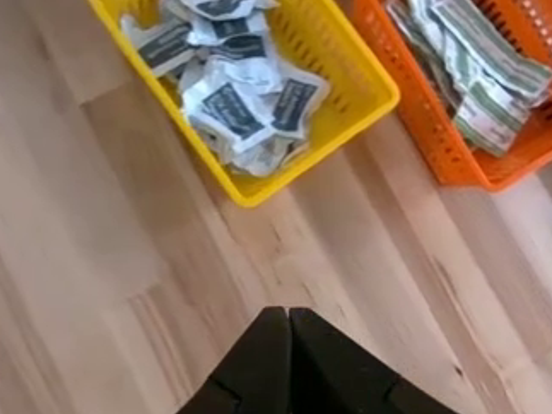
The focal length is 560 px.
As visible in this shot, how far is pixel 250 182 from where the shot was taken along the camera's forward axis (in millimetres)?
318

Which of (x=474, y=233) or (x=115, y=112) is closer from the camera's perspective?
(x=115, y=112)

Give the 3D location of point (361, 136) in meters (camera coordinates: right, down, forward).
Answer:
(0.055, -0.046, 0.366)

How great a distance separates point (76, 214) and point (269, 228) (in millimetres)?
115

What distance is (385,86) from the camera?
1.029 ft

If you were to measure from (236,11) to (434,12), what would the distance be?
12.9 cm

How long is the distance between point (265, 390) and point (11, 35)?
0.332m

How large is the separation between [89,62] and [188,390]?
0.207m

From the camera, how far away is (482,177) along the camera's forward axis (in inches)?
12.25

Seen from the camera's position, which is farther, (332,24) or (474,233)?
(474,233)

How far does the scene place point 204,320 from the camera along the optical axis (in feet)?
1.054

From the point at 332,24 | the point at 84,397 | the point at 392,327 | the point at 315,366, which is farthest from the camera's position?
the point at 392,327

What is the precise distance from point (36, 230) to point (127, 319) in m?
0.073

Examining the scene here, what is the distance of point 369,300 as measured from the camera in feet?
1.134

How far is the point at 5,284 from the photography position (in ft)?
0.986

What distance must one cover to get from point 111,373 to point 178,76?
0.583 feet

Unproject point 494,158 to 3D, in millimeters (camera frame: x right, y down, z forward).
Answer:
(142, -31, 372)

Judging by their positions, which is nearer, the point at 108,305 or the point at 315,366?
the point at 315,366

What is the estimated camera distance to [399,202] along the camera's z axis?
362 millimetres

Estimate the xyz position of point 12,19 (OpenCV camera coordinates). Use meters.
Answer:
(-0.161, -0.114, 0.332)

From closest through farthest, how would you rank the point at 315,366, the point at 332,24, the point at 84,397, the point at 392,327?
the point at 315,366, the point at 84,397, the point at 332,24, the point at 392,327

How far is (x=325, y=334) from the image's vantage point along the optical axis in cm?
9.1

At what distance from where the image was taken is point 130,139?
33.4 centimetres
